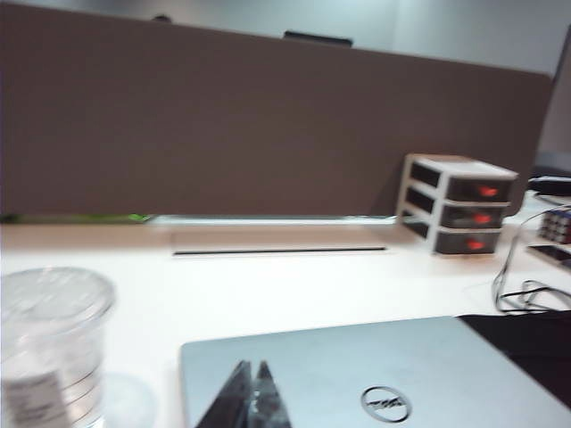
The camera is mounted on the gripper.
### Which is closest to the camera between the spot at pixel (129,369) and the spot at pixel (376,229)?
The spot at pixel (129,369).

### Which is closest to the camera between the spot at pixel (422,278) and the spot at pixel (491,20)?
The spot at pixel (422,278).

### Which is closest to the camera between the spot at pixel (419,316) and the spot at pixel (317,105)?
The spot at pixel (419,316).

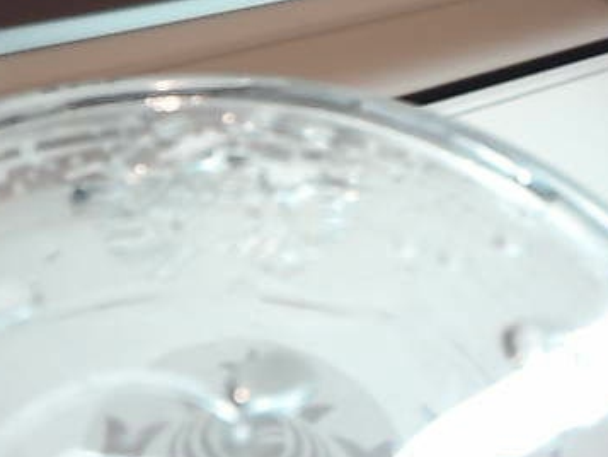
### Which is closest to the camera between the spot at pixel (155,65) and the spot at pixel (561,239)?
The spot at pixel (561,239).

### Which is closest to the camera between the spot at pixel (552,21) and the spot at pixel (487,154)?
The spot at pixel (487,154).

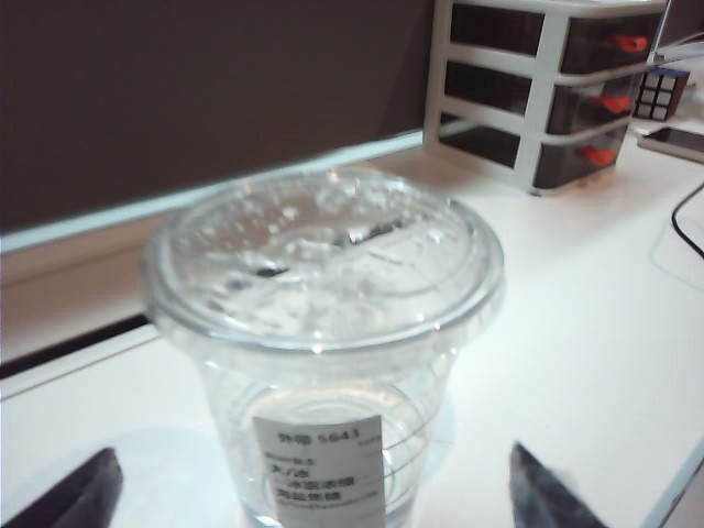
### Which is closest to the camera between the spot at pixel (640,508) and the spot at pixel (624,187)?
The spot at pixel (640,508).

